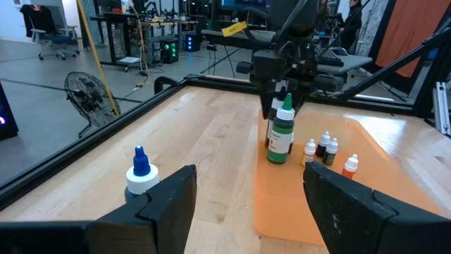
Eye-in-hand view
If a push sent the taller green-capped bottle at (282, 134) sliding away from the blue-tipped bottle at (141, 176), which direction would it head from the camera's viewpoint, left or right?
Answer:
right
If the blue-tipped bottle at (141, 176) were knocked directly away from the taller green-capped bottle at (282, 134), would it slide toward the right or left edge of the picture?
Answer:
left
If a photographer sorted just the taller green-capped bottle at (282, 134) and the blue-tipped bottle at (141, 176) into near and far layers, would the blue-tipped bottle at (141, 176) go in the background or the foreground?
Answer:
the foreground
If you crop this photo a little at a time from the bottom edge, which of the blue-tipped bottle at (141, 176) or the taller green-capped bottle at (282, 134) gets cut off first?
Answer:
the blue-tipped bottle
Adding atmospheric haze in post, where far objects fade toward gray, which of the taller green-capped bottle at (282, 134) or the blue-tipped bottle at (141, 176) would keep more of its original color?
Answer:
the blue-tipped bottle
